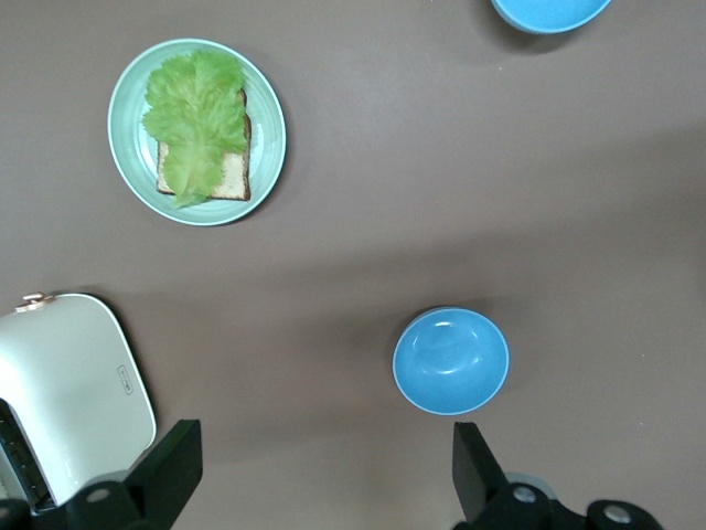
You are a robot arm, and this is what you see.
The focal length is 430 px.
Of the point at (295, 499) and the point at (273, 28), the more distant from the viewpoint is the point at (295, 499).
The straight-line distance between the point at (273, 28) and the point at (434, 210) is 27 cm.
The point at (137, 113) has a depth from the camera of 47 cm.
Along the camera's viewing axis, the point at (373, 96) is 48 cm out.
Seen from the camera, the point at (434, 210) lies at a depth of 51 cm.
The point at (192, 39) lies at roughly 45 cm from the camera.
